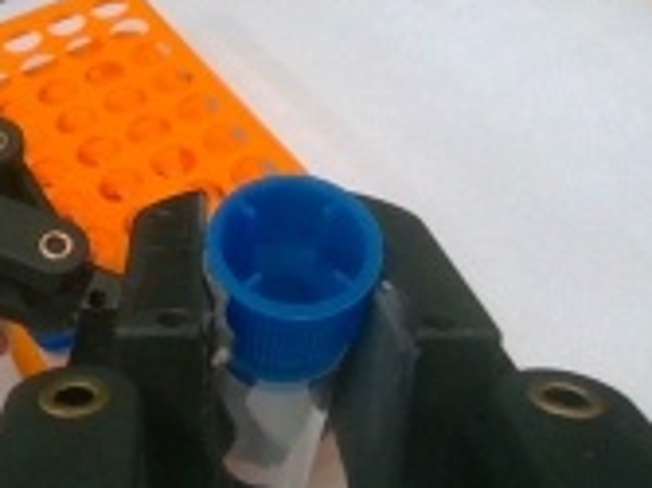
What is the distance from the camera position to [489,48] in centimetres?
44.5

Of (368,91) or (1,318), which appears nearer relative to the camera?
(1,318)

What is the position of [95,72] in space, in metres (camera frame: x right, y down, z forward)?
(-0.101, -0.076, 0.361)

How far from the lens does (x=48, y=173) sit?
0.318m

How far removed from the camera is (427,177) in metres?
0.385

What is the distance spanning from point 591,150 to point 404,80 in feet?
0.306

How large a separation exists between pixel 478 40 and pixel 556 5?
0.170ft

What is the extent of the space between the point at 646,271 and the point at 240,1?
0.257 m

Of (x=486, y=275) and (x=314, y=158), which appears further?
(x=314, y=158)

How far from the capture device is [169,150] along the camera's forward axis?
32.6 cm

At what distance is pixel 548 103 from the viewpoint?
0.418 metres

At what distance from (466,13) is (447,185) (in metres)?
0.130

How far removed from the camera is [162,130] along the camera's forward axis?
337 millimetres

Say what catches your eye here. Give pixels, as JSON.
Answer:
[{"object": "blue cap", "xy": [294, 271]}]

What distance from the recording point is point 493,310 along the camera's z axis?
338mm

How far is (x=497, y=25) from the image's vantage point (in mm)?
458

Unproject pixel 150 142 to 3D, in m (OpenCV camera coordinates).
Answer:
(-0.070, -0.040, 0.329)

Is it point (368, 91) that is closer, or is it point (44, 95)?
point (44, 95)
